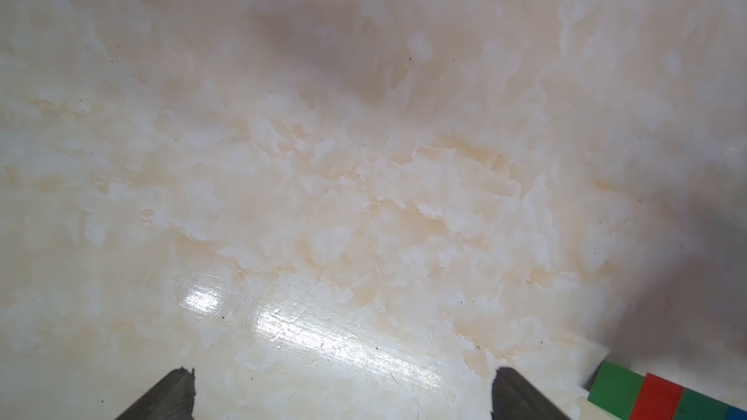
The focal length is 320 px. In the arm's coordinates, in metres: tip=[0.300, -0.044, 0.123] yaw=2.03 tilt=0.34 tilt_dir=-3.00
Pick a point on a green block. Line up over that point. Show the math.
Green block: pixel (689, 414)
Spot straight below the gripper: (317, 268)
Offset right in the image ~ 0.205 m
Offset up in the image ~ -0.069 m
Image right, in the arm's axes = (cos(yaw), sin(yaw)) = (cos(2.03), sin(2.03)) = (-0.443, 0.896)
Image up, in the arm's axes = (-sin(yaw), cos(yaw)) = (-0.896, -0.443)
Move = offset right * image right + offset up * image up = 0.205 * (-0.443, 0.896) + (-0.069) * (-0.896, -0.443) = (-0.029, 0.214) m
Target = tip + move = (0.300, -0.044) + (-0.029, 0.214) = (0.271, 0.170) m
Length of the move = sqrt((-0.029)**2 + 0.214**2) = 0.216 m
Lined up before the move (within 0.02 m)? 0.216 >= 0.02, so no
